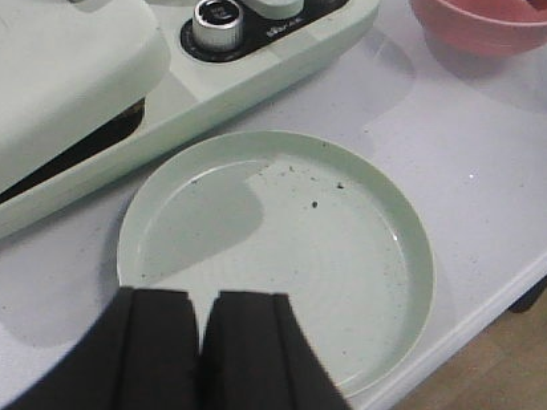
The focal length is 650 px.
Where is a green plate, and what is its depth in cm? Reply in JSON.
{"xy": [266, 211], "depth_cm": 41.7}
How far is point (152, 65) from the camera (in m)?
0.350
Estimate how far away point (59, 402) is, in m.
0.079
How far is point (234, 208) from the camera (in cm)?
41.7
